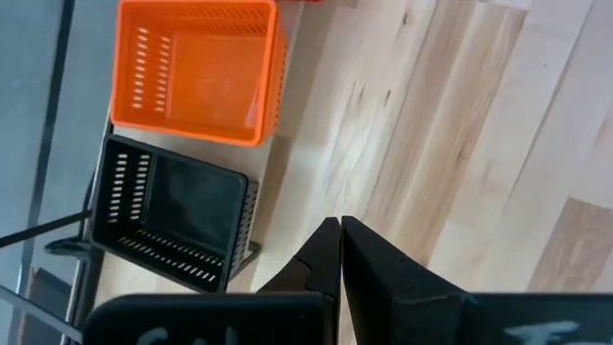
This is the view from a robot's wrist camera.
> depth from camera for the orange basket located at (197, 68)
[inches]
Roughly 12.8 inches from the viewpoint.
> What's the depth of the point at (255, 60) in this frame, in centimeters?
About 31.3 centimeters from the camera.
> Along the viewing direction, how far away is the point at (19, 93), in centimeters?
The depth is 176.3 centimeters.
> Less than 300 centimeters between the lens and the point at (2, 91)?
yes
